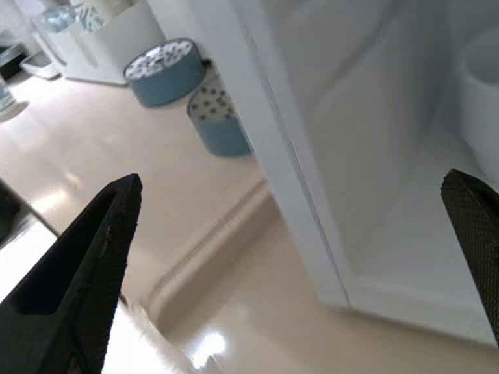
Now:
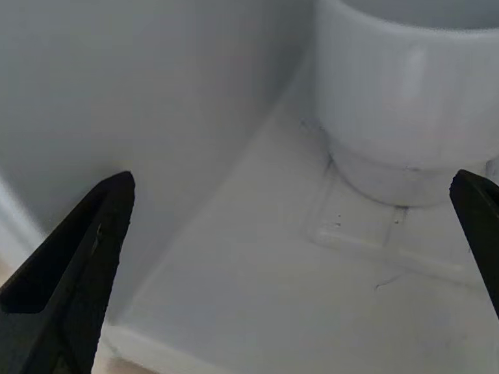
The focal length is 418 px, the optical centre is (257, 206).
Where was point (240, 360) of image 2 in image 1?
[438, 292]
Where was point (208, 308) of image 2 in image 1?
[409, 266]
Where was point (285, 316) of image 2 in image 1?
[461, 266]
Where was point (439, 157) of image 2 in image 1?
out of view
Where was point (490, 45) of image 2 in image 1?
out of view
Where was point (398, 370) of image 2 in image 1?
out of view
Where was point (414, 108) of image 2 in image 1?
out of view
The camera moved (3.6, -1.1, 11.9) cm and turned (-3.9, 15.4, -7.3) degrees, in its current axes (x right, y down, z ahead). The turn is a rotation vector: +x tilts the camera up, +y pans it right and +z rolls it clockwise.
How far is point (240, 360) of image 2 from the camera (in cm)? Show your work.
Match in image 1: (438, 292)
Lens distortion: small
Corrected for the turn = (438, 292) rotated by (3.9, -15.4, 7.3) degrees = (305, 271)
Shift in y = 271 - 360 = -89 px
Pixels from centre = 271 - 206 = 65 px
Depth = (focal length * move down - pixels from centre * move ahead) / shift = (418 * (-1.1) - 65 * 11.9) / (-89) = (-459.8 - 773.5) / (-89) = -1233.3 / (-89) = 13.9 cm
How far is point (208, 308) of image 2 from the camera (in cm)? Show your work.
Match in image 1: (409, 266)
Lens distortion: small
Corrected for the turn = (409, 266) rotated by (3.9, -15.4, 7.3) degrees = (284, 245)
Shift in x = 284 - 208 = 76 px
Pixels from centre = 284 - 257 = 27 px
Depth = (focal length * move right - pixels from centre * move ahead) / shift = (418 * 3.6 - 27 * 11.9) / 76 = (1504.8 - 321.3) / 76 = 1183.5 / 76 = 15.6 cm
